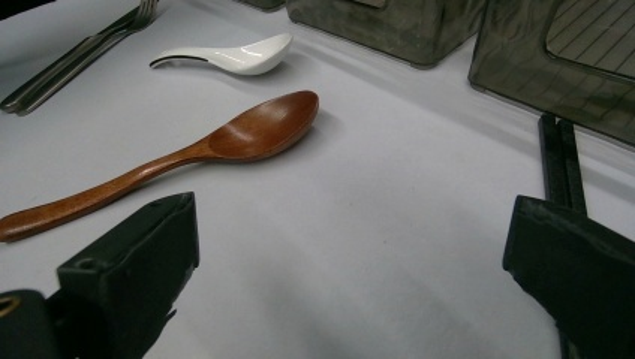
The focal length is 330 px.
(1) Please tell me the depth of point x=512, y=96 as seen from the camera. Give it in cm. A rough figure will do.
Solution: 18 cm
(2) Find the distance between the white ceramic soup spoon at pixel x=232, y=57 and the camera. Give it in cm. A rough figure will do.
Solution: 24 cm
(3) Distance to point x=465, y=102 exceeds distance to point x=499, y=280 by how much? Give it in cm. A rough figure will do.
Solution: 7 cm
(4) whats closer to the camera point x=520, y=246 or the brown wooden spoon at pixel x=187, y=157
Solution: point x=520, y=246
(5) Quick check: how far is the brown wooden spoon at pixel x=187, y=157 from the white ceramic soup spoon at pixel x=232, y=57? Give it in cm. A rough figure will do.
Solution: 10 cm
(6) What's the z-distance of point x=382, y=108 from the camera? Give it in cm. A rough figure will do.
Solution: 20 cm
(7) point x=448, y=59 vs point x=163, y=214, which is further away
Solution: point x=448, y=59
(8) Q: distance between point x=448, y=59 and point x=465, y=102? Give it in cm. A rough figure will do.
Solution: 5 cm
